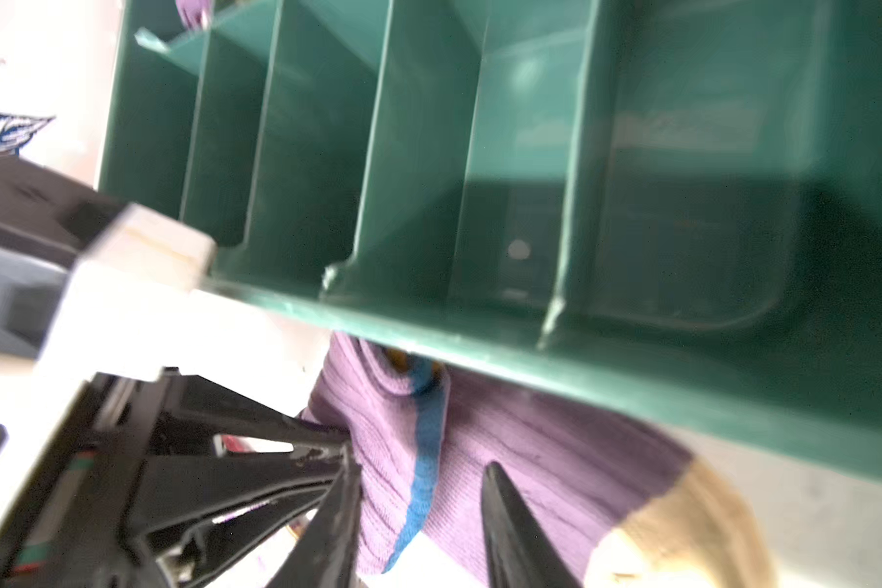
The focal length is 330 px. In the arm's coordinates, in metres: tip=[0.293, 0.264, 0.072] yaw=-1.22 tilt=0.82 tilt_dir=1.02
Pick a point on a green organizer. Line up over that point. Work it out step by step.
Green organizer: at (506, 205)
Going straight down, the gripper lands at: (484, 434)
Offset right in the picture ≈ 0.012 m
Offset up in the picture ≈ 0.089 m
Picture right, in the arm's axes = (cos(yaw), sin(yaw)) = (cos(-1.22), sin(-1.22)) = (0.344, -0.939)
Picture up, in the arm's axes = (-sin(yaw), cos(yaw)) = (0.939, 0.344)
Move = offset right × picture right + offset up × picture up = 0.012 × (0.344, -0.939) + 0.089 × (0.939, 0.344) = (0.088, 0.019) m
Target = tip + move = (0.293, 0.264) + (0.088, 0.019) = (0.381, 0.283) m
Length of the move = √(0.088² + 0.019²) = 0.090 m
Lined up already (within 0.02 m)? 0.090 ≥ 0.02, so no
